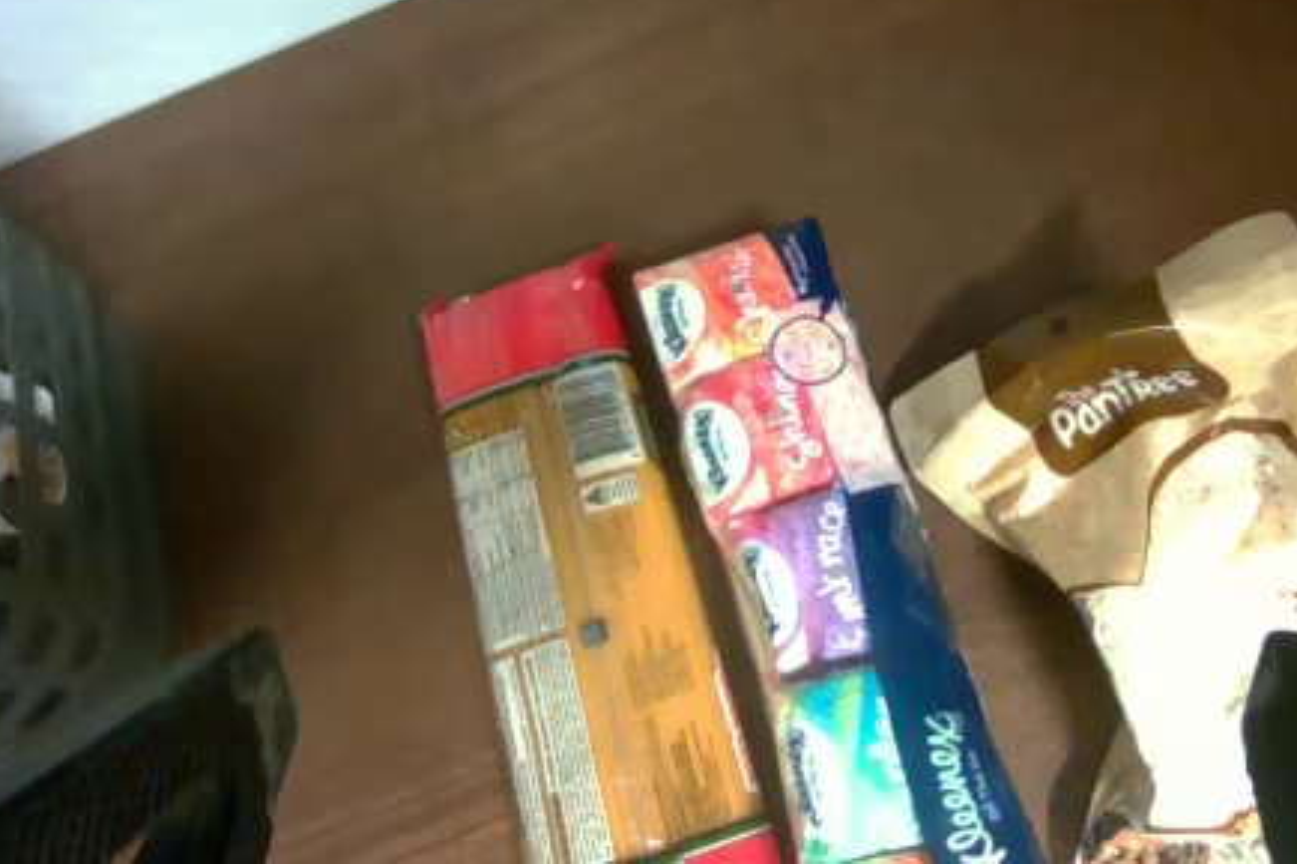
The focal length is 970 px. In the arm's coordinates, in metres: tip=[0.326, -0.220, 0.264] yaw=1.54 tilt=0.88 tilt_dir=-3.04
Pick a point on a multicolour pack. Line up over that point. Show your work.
Multicolour pack: pixel (889, 757)
Spot straight below the gripper: (881, 744)
Offset right in the picture ~ 0.002 m
Offset up in the picture ~ -0.003 m
Picture right, in the arm's axes = (cos(yaw), sin(yaw)) = (cos(1.54), sin(1.54)) = (0.031, 1.000)
Picture up, in the arm's axes = (-sin(yaw), cos(yaw)) = (-1.000, 0.031)
Move = offset right * picture right + offset up * picture up = 0.002 * (0.031, 1.000) + (-0.003) * (-1.000, 0.031) = (0.003, 0.002) m
Goal = tip + move = (0.326, -0.220) + (0.003, 0.002) = (0.329, -0.218) m
Distance to move = sqrt(0.003**2 + 0.002**2) = 0.004 m
Already lined up (within 0.02 m)? 0.004 < 0.02, so yes
